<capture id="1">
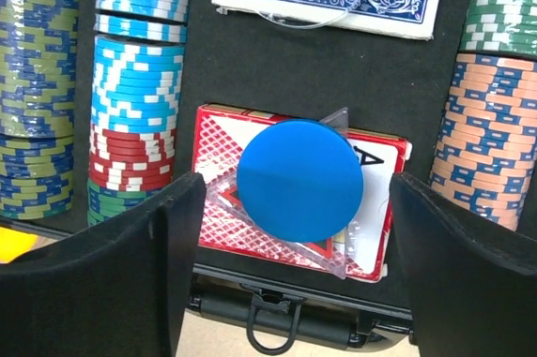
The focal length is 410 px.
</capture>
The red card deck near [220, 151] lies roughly 4 cm from the fingertips.
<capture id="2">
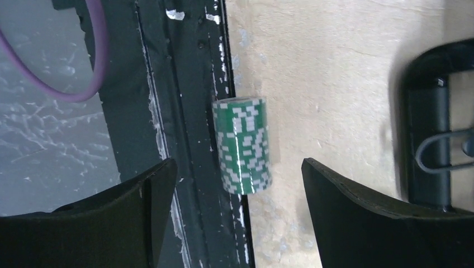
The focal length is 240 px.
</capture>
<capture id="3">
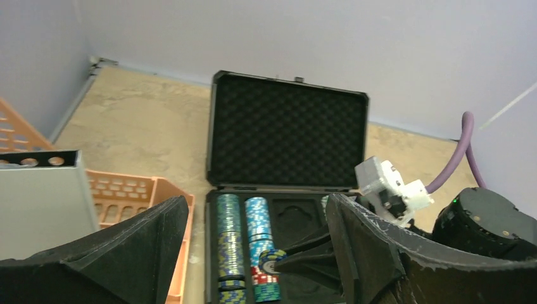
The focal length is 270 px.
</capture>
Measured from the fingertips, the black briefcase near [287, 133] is 41 cm away.
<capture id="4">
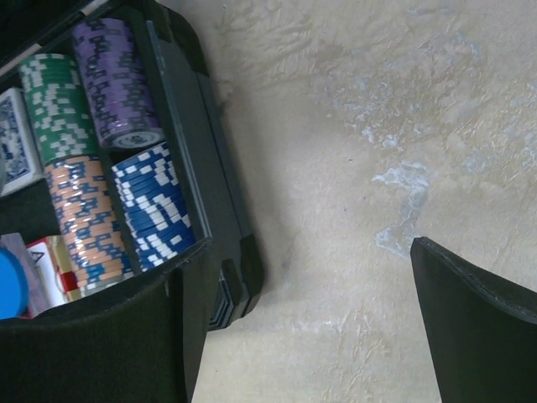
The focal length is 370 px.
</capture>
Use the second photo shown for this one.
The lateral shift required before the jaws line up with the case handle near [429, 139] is 13 cm to the right.
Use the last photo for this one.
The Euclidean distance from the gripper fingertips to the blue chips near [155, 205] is 11 cm.
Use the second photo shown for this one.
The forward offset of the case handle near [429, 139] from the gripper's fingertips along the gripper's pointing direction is 2 cm.
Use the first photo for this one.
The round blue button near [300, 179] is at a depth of 16 cm.
